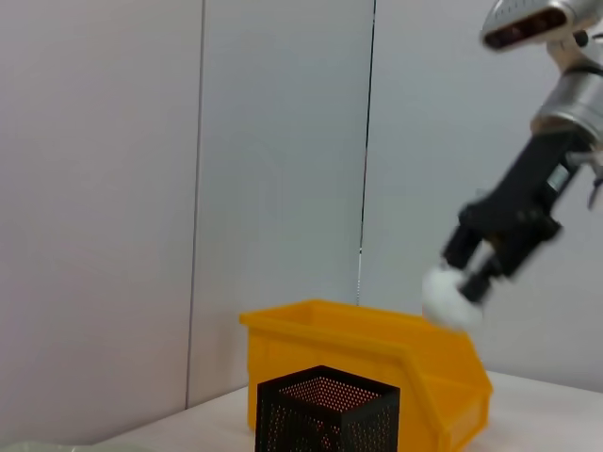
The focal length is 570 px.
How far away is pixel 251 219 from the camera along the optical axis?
719 mm

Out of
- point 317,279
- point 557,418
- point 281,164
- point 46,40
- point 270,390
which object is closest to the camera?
point 270,390

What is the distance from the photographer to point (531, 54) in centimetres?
82.9

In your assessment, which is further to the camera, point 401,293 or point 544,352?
point 401,293

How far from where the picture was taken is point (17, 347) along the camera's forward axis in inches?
18.93

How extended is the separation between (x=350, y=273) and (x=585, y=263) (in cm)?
34.3

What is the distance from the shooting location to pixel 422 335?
0.602 meters

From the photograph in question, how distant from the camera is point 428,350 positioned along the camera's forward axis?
0.600 m

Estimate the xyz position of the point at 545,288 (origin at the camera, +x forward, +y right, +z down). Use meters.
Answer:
(0.833, 0.361, 0.087)

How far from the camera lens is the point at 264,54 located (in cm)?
71.8

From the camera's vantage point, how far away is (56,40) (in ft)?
1.604

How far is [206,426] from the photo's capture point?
597 millimetres

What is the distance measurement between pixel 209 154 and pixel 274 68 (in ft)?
0.546

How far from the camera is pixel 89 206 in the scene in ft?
1.729

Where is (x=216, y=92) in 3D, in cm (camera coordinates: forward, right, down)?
(65.2, -8.9, -15.4)

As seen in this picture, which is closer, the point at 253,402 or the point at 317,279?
the point at 253,402

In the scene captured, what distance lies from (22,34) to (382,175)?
60.9 centimetres

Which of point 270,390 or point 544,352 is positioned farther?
point 544,352

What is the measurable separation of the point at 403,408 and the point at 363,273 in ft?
1.624

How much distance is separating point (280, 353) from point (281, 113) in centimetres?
33.8

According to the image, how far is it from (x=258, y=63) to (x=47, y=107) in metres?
0.295

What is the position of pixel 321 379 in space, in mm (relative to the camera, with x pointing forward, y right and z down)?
(442, 20, 116)

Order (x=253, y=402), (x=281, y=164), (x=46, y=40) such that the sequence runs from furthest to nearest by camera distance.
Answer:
(x=281, y=164), (x=253, y=402), (x=46, y=40)
